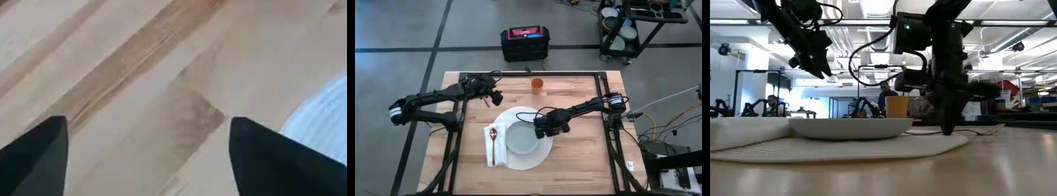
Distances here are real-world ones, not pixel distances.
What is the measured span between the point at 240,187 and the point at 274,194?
0.016 m

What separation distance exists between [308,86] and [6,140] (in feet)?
0.721

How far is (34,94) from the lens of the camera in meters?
0.271

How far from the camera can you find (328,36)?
1.057ft

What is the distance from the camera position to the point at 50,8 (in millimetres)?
297

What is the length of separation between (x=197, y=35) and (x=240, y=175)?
215mm

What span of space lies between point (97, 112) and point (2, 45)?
90 mm

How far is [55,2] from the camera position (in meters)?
0.299

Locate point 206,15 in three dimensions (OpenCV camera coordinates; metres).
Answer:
(0.025, -0.066, 0.314)

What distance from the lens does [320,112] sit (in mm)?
297

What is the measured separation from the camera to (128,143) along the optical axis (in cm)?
26.9

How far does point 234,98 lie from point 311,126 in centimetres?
5.6

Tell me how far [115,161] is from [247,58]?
0.125 m

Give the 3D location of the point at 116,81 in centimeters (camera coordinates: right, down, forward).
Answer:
(-4.2, -1.2, 28.3)

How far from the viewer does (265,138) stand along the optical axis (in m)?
0.095

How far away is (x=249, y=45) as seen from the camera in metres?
0.310

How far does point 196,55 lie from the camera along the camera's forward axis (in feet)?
0.984

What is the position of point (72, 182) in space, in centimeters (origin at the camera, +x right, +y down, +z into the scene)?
(-6.7, 5.5, 25.5)
